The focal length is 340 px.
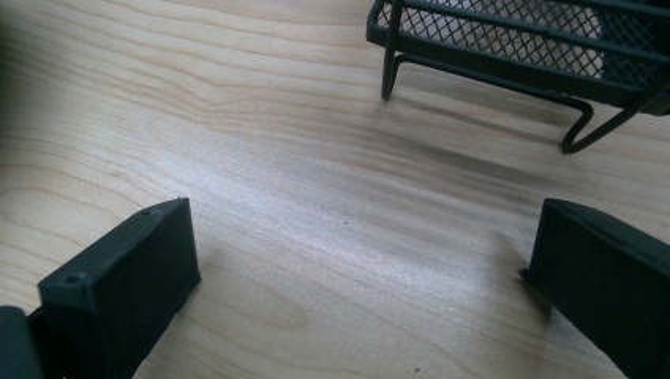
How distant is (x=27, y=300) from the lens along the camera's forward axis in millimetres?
91

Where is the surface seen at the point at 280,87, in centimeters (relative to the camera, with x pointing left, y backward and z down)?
(1.9, -12.6, -3.8)

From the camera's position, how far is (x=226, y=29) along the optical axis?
140 mm

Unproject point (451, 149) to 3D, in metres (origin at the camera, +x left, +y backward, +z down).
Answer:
(-0.039, -0.114, -0.014)

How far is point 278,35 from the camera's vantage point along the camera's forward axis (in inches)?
5.46

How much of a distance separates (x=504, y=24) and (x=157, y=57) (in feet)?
0.40

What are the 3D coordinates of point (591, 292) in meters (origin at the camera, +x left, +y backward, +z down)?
(-0.052, -0.069, 0.021)

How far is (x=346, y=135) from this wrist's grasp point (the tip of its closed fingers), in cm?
2.8

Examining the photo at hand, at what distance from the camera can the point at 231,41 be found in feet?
0.45

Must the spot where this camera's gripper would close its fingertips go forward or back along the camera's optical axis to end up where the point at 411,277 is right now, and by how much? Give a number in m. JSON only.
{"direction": "back", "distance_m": 0.017}

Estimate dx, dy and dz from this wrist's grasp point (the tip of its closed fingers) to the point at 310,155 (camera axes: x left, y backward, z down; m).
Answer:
(0.016, 0.000, -0.020)

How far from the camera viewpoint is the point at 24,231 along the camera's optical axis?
0.332 feet

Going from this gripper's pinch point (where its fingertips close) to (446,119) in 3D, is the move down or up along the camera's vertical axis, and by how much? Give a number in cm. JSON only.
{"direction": "up", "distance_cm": 3.3}

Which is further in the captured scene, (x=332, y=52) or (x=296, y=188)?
(x=332, y=52)

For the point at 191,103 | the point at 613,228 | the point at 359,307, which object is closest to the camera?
the point at 613,228

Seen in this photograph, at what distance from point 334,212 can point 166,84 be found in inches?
3.18

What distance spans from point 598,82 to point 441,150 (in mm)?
44

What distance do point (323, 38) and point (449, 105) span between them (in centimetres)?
5.7

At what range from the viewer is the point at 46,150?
114 millimetres

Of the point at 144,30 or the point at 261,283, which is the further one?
the point at 144,30

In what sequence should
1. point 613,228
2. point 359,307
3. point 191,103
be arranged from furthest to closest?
point 191,103 > point 359,307 > point 613,228

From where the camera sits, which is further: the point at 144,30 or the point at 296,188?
the point at 144,30

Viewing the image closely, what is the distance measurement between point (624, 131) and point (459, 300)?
87 millimetres

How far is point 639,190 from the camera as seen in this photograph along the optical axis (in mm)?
107

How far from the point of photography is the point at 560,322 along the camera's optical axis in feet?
0.29

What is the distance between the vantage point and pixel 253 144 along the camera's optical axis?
115mm
